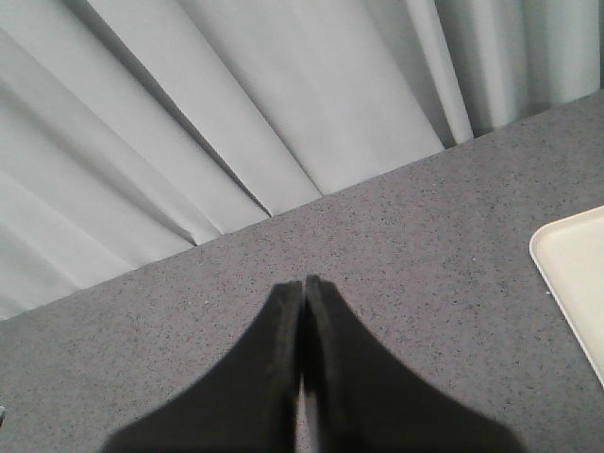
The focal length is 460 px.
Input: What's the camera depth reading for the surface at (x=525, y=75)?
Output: The surface at (x=525, y=75) sits about 647mm away.
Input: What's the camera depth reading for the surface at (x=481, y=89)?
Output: The surface at (x=481, y=89) sits about 631mm away.
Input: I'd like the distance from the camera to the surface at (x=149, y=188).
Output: The depth is 678mm.
